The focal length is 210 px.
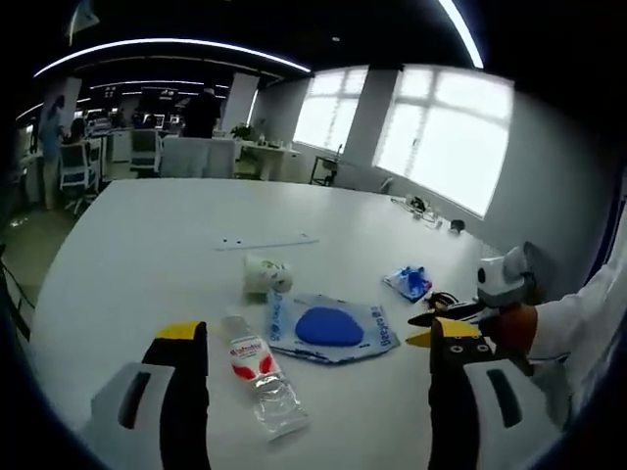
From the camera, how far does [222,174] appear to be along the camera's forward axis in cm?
108.5

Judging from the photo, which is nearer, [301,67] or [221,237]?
[221,237]

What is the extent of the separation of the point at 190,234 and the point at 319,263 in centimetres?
32.8

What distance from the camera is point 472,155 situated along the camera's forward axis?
1746mm

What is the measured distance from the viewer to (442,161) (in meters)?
2.066

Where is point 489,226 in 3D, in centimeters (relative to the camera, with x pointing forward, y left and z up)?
(166.4, -183.4, 5.9)

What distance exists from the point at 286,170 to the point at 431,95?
261.6 cm

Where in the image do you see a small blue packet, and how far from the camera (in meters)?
[409,282], 0.473 meters

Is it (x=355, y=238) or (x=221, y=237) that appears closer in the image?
(x=221, y=237)

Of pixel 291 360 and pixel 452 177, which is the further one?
pixel 452 177

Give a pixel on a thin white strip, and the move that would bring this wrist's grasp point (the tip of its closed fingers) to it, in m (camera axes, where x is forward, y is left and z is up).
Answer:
(266, 240), offset (0.396, 0.131, 0.029)

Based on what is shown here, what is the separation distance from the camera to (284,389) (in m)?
0.163

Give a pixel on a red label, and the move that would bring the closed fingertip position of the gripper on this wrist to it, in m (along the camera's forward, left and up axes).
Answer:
(263, 375), offset (0.042, 0.054, -0.094)

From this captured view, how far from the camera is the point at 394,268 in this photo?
0.564m

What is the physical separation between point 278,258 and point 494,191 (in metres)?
2.319

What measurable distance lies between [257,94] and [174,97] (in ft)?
14.553

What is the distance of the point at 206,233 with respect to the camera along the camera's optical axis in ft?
1.519

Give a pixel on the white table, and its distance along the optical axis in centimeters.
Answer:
(147, 245), 34.2 centimeters

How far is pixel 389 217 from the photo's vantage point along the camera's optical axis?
1055 millimetres

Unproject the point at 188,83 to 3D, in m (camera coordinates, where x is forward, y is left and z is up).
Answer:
(3.417, 3.313, 3.772)

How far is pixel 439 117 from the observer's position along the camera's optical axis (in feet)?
6.512
